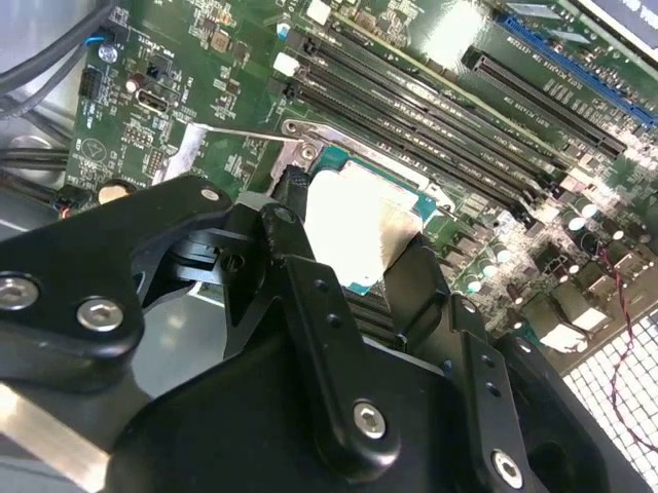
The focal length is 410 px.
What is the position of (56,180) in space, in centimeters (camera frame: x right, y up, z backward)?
(-15.9, 3.8, -23.7)

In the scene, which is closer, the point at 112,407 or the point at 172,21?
the point at 112,407

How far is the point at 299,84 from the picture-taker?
0.604 feet

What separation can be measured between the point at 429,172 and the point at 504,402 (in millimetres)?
148

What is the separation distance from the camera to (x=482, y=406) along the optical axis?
7.9 cm

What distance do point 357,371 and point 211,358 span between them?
175mm

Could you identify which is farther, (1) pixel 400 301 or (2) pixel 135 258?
(1) pixel 400 301

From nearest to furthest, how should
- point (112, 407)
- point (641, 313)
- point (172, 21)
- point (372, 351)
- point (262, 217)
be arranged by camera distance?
point (112, 407)
point (372, 351)
point (262, 217)
point (172, 21)
point (641, 313)

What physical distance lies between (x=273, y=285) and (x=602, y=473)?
7.7cm

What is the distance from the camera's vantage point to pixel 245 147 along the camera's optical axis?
0.207 metres

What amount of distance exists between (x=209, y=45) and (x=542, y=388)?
0.182 metres

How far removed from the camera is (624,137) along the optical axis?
0.660 feet

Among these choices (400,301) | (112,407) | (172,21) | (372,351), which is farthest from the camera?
(172,21)

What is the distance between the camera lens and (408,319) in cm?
13.0

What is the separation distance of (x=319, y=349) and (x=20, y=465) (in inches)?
5.89

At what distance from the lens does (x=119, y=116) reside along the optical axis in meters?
0.199

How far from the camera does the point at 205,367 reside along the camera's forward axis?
0.219 meters

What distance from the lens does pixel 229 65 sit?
7.28 inches

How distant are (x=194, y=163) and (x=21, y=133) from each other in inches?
3.99

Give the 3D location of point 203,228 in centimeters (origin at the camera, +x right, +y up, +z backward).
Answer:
(-3.0, 0.4, -9.8)

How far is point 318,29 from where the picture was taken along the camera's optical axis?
0.173 metres

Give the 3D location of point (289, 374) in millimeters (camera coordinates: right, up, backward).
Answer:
(-7, -23, -71)

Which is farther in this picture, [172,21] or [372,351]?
[172,21]
